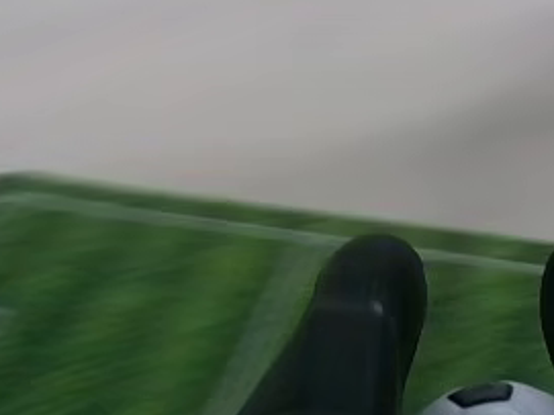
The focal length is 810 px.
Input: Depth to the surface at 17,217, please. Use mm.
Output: Around 283 mm.
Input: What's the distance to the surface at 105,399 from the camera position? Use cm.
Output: The surface at 105,399 sits about 21.3 cm away.
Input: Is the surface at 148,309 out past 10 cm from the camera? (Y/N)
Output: Y
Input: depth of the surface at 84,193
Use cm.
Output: That's 29.1 cm.
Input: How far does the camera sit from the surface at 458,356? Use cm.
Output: I'd estimate 20.2 cm.
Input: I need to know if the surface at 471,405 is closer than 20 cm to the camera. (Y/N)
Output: Y
